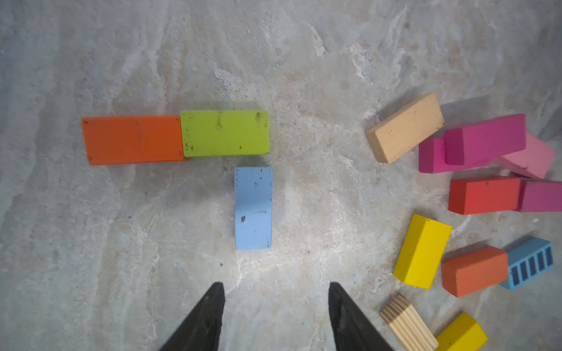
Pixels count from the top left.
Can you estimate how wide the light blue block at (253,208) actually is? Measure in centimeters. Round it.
About 3 centimeters
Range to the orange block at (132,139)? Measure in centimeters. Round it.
About 13 centimeters
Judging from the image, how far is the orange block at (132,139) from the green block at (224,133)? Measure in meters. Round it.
About 0.06 meters
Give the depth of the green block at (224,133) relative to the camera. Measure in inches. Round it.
About 6 inches
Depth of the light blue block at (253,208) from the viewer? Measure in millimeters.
About 150 millimeters
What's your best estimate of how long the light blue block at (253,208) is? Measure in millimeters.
About 60 millimeters
